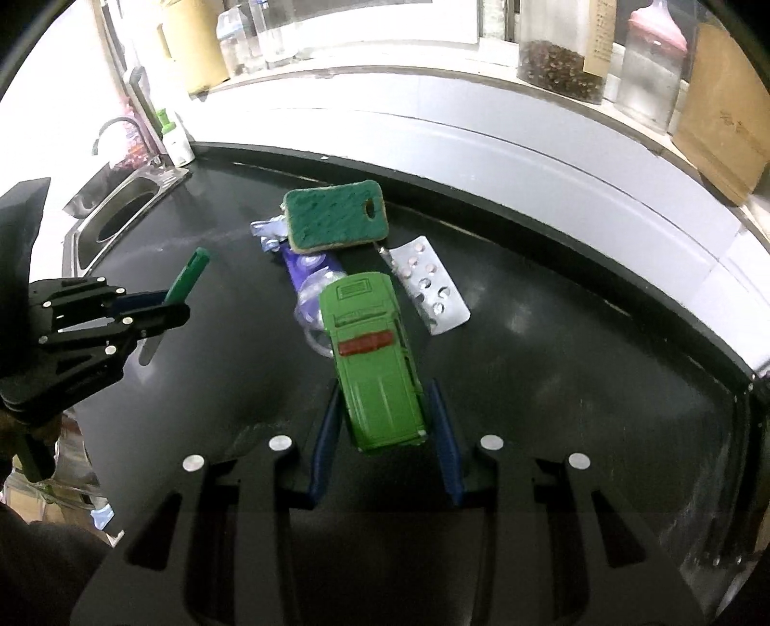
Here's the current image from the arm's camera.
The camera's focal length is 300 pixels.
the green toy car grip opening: 2.9 centimetres
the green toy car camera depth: 12.1 centimetres
